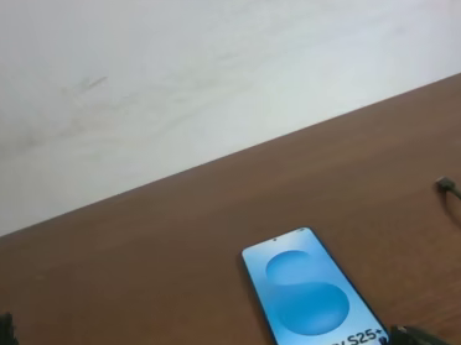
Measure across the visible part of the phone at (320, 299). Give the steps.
Real size: about 7.4 cm
Endpoints: (266, 320), (352, 287)
Size in pixels = sqrt((352 - 266)^2 + (320 - 287)^2) = 92 px
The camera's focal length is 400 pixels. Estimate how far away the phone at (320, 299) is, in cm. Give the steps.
Distance = focal length * real size / size in pixels = 400 * 7.4 / 92 = 32.2 cm
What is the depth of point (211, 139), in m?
0.628
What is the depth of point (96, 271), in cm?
47.4
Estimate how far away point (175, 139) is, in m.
0.619
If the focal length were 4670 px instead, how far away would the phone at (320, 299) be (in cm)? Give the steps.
Distance = focal length * real size / size in pixels = 4670 * 7.4 / 92 = 375.6 cm
